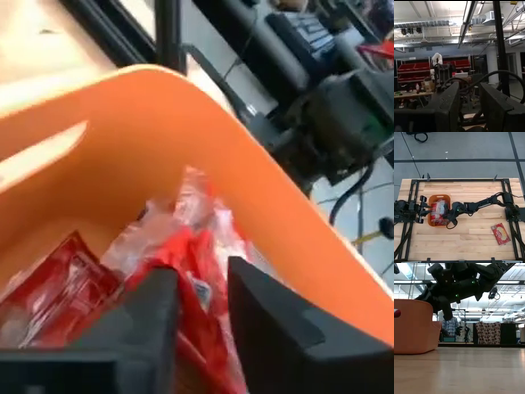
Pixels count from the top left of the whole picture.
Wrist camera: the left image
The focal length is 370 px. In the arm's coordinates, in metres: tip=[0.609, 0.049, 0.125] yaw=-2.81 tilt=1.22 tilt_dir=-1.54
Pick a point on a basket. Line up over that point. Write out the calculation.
Basket: pixel (149, 114)
Going straight down, the gripper lands at: (28, 380)
Offset right in the picture ≈ -0.010 m, after correcting for the viewing angle (in raw pixels, the point is right of the landing spot)
Offset up in the picture ≈ 0.099 m
Picture right, in the arm's axes = (cos(yaw), sin(yaw)) = (cos(-2.81), sin(-2.81)) = (-0.946, -0.326)
Picture up, in the arm's axes = (-sin(yaw), cos(yaw)) = (0.326, -0.946)
Move = offset right * picture right + offset up * picture up = -0.010 * (-0.946, -0.326) + 0.099 * (0.326, -0.946) = (0.042, -0.090) m
Goal = tip + move = (0.609, 0.049) + (0.042, -0.090) = (0.651, -0.041) m
Distance to move = sqrt(0.042^2 + (-0.090)^2) = 0.099 m
Lined up to begin with (within 0.02 m)? 0.099 >= 0.02, so no
